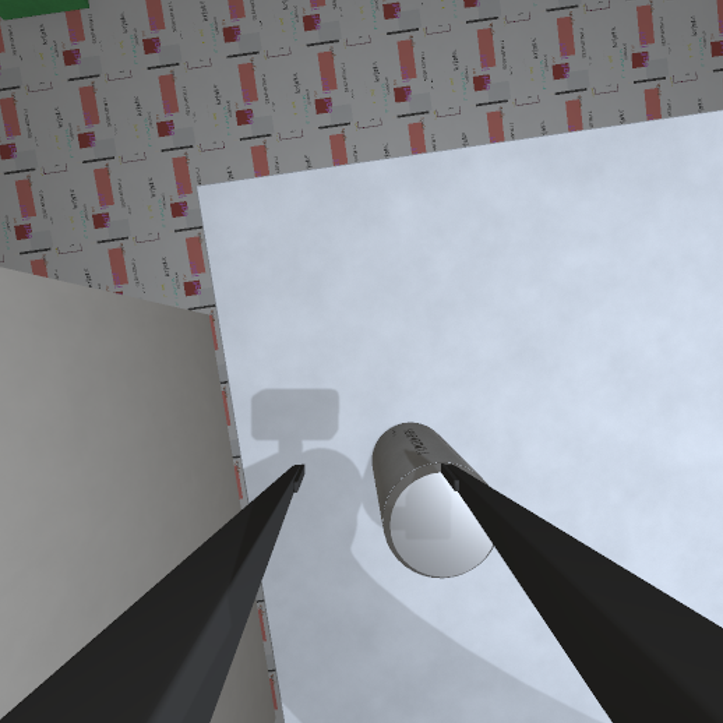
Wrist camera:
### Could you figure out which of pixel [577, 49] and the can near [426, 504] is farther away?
pixel [577, 49]

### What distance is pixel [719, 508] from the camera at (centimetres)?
31.0

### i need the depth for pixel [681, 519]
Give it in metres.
0.309

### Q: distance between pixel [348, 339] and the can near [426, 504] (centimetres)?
15.8

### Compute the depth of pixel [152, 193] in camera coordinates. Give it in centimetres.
99.8

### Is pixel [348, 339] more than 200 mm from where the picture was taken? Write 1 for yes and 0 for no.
1

